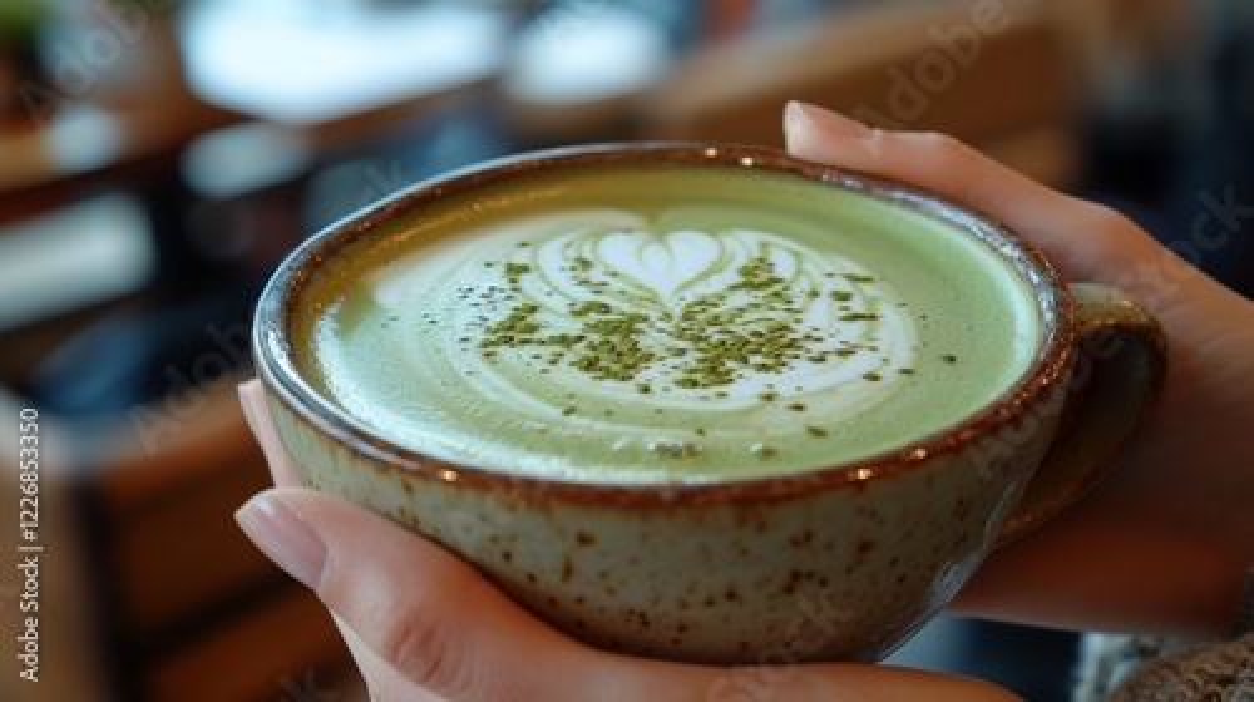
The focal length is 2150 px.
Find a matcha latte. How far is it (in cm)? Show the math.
Location: (665, 327)
Edge pixels: (294, 327), (1037, 322)
Size in pixels = √((1037 - 294)² + (327 - 322)²) = 743 px
Physical size ≈ 11.3 cm
Depth = focal length · physical size / size in pixels = 2150 · 11.3 / 743 = 32.7 cm
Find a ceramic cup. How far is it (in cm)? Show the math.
Location: (743, 527)
Edge pixels: (292, 460), (1104, 467)
Size in pixels = √((1104 - 292)² + (467 - 460)²) = 812 px
Physical size ≈ 10.7 cm
Depth = focal length · physical size / size in pixels = 2150 · 10.7 / 812 = 28.3 cm
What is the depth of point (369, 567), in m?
0.29
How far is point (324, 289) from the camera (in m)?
0.34
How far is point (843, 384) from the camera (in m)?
0.31
